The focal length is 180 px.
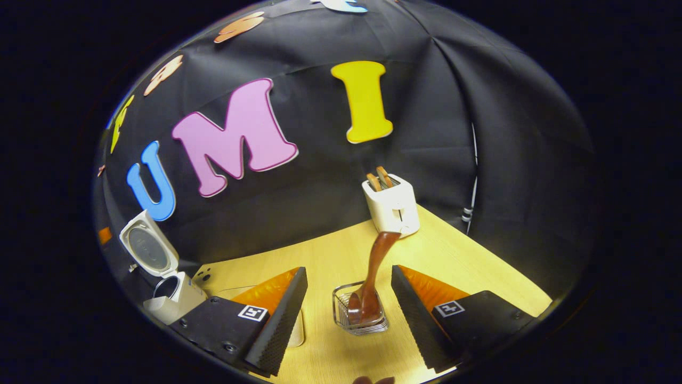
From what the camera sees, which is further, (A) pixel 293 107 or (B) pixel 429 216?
(B) pixel 429 216

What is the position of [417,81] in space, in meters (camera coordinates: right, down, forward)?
(0.259, -0.446, 0.408)

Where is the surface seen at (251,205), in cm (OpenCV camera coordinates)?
(-30.0, 2.9, 51.5)

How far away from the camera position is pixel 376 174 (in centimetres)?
58.5

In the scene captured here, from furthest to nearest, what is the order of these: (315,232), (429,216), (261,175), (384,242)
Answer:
1. (315,232)
2. (429,216)
3. (261,175)
4. (384,242)

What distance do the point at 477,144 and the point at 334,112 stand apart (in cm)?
52.5

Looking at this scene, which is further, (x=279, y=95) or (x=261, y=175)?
(x=261, y=175)

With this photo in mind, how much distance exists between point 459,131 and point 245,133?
2.303 feet

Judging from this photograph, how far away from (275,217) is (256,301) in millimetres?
519

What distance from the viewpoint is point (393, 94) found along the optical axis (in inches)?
17.25

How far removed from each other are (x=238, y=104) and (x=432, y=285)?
0.57 meters

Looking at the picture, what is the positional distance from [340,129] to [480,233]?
0.72m

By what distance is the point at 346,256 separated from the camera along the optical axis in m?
0.49

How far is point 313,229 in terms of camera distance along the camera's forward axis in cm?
63.1

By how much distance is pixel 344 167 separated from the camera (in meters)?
0.54

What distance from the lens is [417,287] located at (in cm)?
9.4

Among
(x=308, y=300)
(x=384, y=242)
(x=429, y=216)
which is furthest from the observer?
(x=429, y=216)

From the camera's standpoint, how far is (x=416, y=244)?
443 mm

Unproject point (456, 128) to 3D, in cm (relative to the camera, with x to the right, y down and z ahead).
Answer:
(41.2, -28.2, 46.6)

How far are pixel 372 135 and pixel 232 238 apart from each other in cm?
67.0

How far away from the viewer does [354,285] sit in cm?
36.3

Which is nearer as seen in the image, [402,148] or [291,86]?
[291,86]

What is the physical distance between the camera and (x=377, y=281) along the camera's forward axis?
0.36 metres
